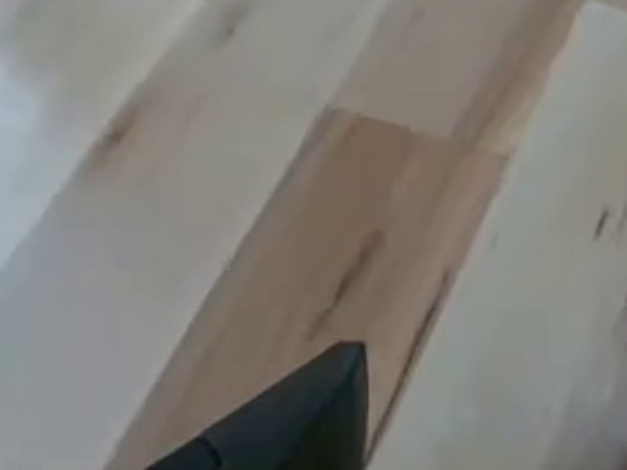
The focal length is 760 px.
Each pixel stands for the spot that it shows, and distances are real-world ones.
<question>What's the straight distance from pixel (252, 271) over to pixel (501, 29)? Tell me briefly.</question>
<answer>About 3.1 inches.</answer>
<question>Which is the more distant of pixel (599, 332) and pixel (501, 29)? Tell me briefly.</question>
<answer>pixel (501, 29)</answer>
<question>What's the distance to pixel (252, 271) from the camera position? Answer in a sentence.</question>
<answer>Pixel (252, 271) sits about 6.1 inches away.</answer>
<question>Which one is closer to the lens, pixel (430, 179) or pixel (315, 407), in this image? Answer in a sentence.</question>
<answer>It's pixel (315, 407).</answer>
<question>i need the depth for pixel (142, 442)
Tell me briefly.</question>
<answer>Looks like 5.6 inches.</answer>
